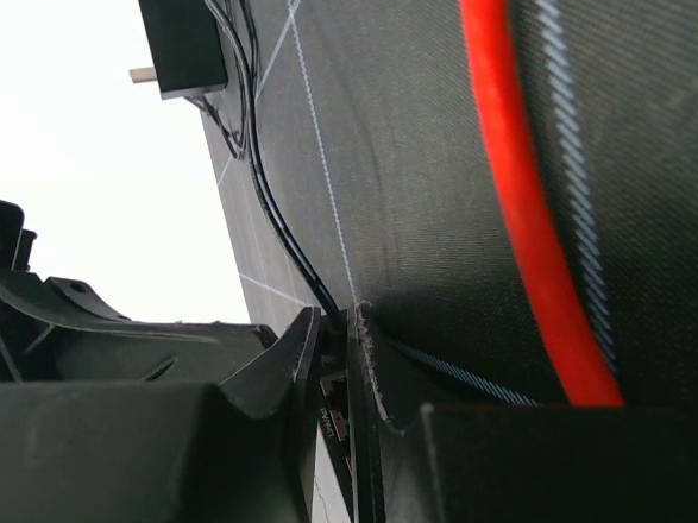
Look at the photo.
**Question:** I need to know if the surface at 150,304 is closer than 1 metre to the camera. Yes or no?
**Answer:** Yes

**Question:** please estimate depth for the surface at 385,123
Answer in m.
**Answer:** It's roughly 0.107 metres from the lens.

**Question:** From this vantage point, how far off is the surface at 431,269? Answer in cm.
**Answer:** Somewhere near 10.3 centimetres.

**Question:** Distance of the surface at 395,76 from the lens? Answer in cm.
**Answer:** Around 9.8 centimetres.

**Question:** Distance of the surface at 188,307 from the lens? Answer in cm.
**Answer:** 59.5 centimetres, roughly.

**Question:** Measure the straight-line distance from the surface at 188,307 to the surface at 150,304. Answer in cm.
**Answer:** They're about 4.6 centimetres apart.

